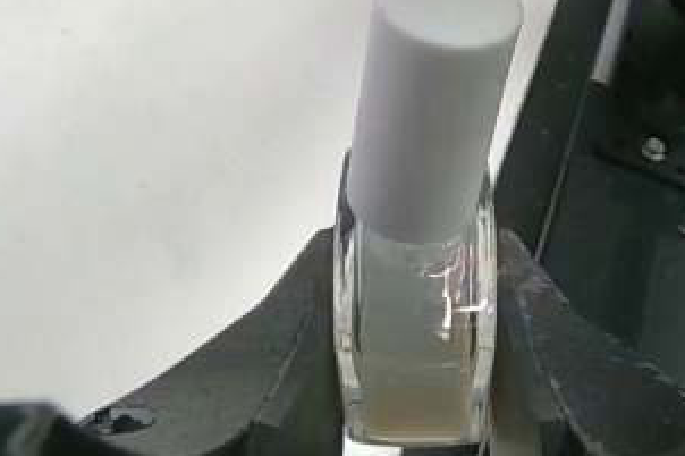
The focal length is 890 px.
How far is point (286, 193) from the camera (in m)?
0.479
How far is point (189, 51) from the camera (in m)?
0.518
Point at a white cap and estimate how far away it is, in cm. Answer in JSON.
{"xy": [447, 14], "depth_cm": 9.4}
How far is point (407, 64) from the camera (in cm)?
9.4
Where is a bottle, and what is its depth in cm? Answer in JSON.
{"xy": [416, 280], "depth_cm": 11.4}
